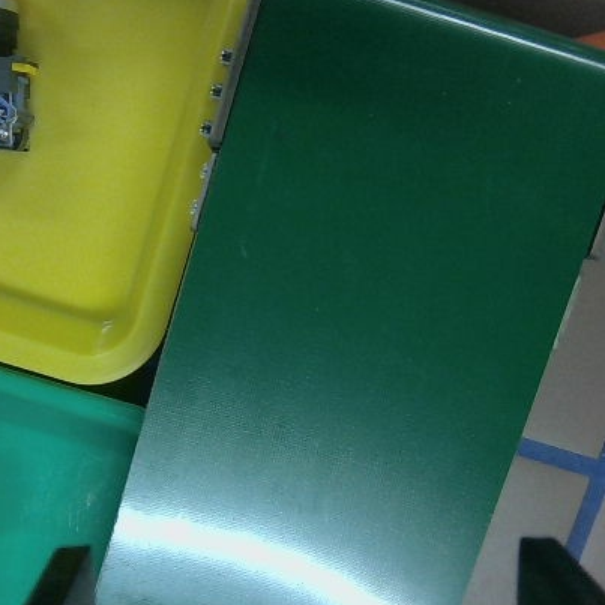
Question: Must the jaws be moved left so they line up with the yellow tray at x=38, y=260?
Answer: Yes

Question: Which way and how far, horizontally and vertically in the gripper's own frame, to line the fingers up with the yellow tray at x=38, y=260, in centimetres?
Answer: Left: 12cm; up: 6cm

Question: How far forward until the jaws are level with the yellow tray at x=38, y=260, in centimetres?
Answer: 19cm

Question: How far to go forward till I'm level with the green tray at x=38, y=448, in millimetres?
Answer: 190mm

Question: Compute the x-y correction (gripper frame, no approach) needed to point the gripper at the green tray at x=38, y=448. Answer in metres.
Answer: Left: 0.12m; down: 0.04m

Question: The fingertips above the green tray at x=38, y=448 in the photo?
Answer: No

